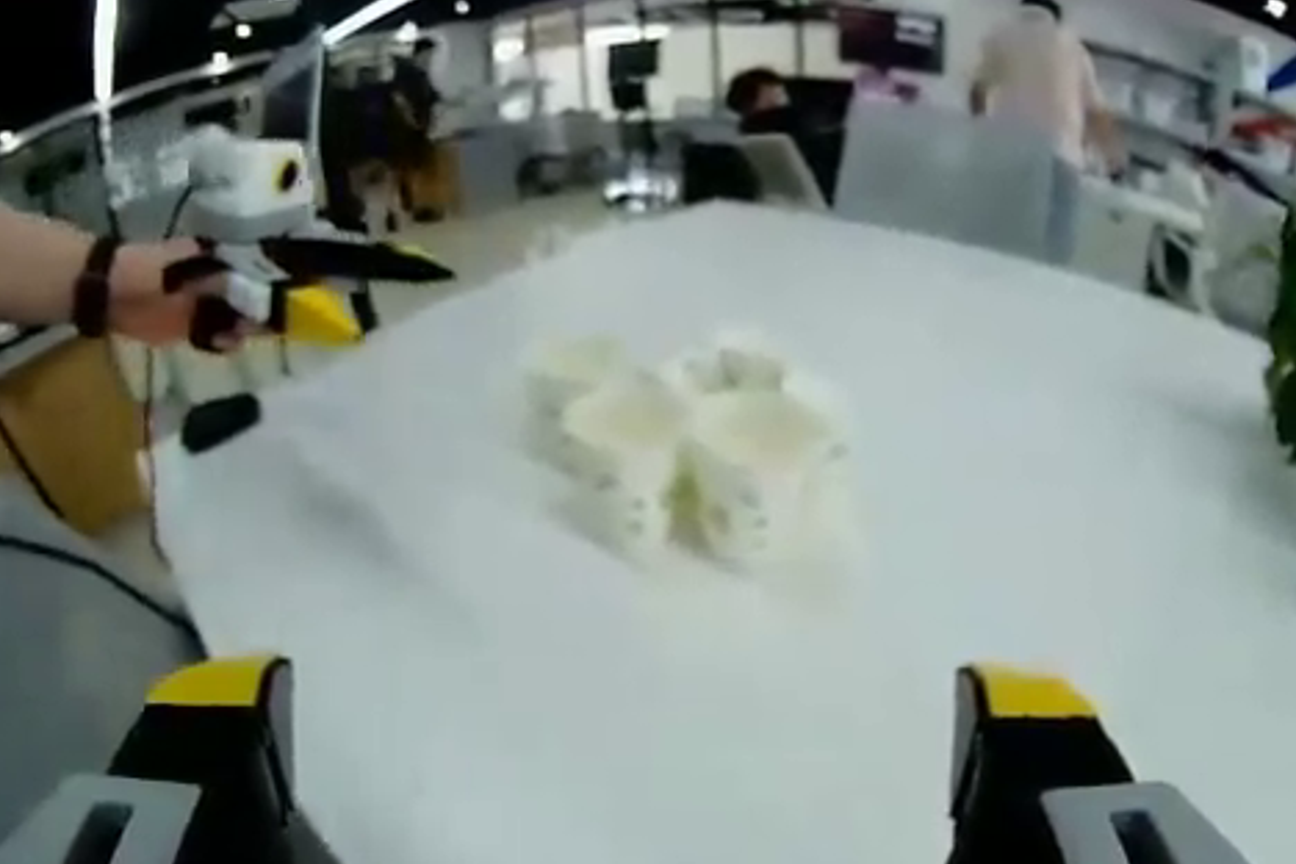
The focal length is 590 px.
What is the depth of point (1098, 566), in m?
0.287
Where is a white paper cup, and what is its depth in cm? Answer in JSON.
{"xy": [762, 450], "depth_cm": 30.6}
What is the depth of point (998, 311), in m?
0.663
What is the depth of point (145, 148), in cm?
389.8
